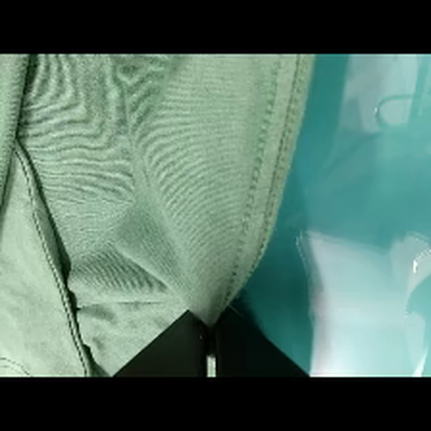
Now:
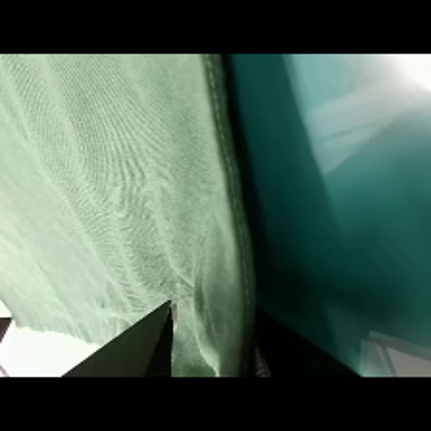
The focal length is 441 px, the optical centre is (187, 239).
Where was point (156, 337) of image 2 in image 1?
on the gripper
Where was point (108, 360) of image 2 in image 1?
on the gripper
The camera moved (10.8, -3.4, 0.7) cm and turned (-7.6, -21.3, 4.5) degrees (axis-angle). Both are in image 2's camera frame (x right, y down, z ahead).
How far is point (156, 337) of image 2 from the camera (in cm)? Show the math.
Same point in image 1: it moves with the camera, so can't triangulate
Depth by eye ≈ 13.1 cm
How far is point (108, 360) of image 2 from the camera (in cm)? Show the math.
Same point in image 1: it moves with the camera, so can't triangulate
Depth by eye ≈ 11.5 cm
